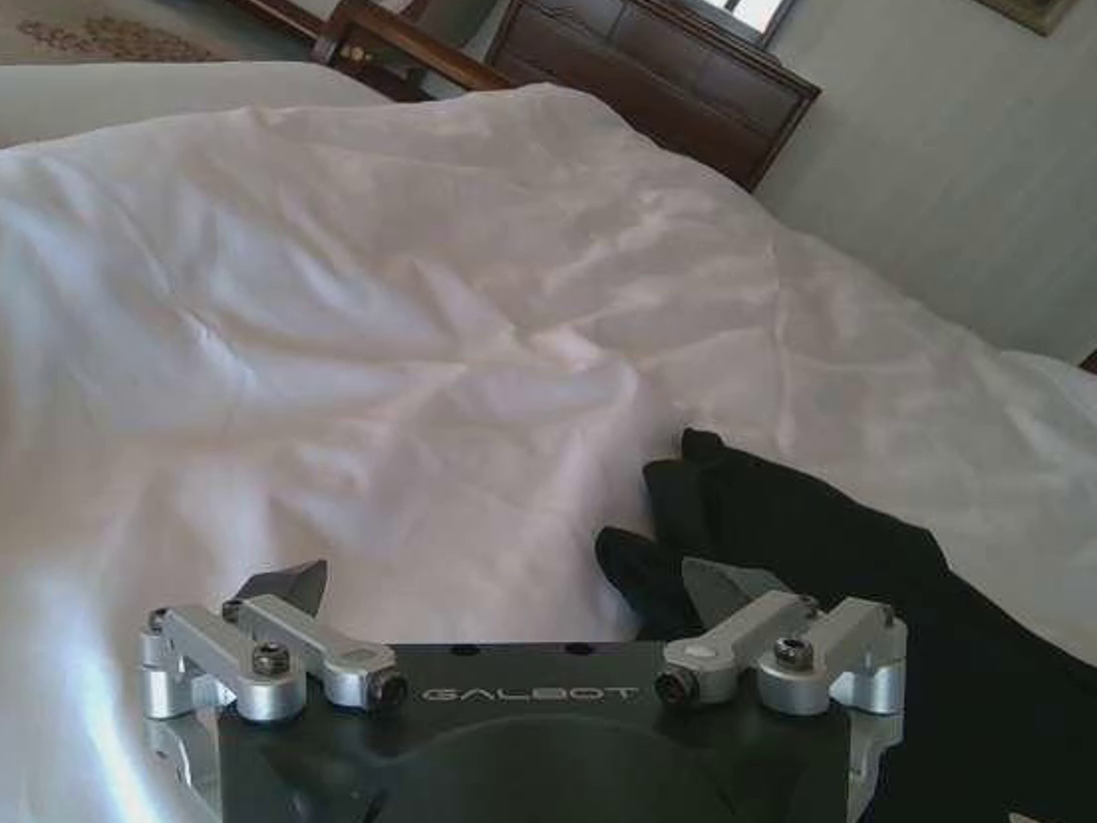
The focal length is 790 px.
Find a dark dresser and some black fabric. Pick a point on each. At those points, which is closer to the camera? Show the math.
Dark dresser: at (587, 28), depth ≈ 284.6 cm
Black fabric: at (1002, 704), depth ≈ 40.4 cm
Comparison: 40.4 < 284.6
Answer: black fabric
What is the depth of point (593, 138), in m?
1.27
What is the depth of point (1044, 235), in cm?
305.2
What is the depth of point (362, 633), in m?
0.27
